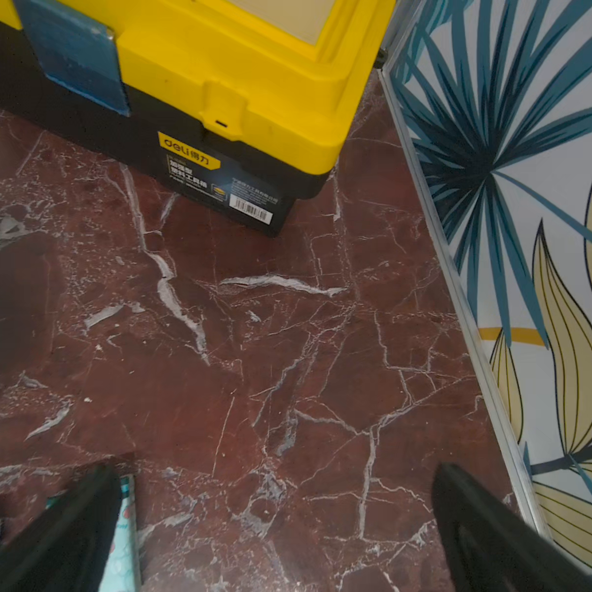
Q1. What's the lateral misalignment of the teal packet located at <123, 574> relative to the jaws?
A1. That's 10.2 centimeters to the left.

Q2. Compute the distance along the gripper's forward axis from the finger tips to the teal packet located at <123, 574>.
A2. About 5.7 centimeters.

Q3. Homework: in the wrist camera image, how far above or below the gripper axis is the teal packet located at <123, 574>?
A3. Move 17.0 centimeters down.

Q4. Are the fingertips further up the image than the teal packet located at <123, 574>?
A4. Yes.

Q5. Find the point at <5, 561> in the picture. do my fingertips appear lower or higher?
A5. In the picture, the fingertips appear higher than the point at <5, 561>.

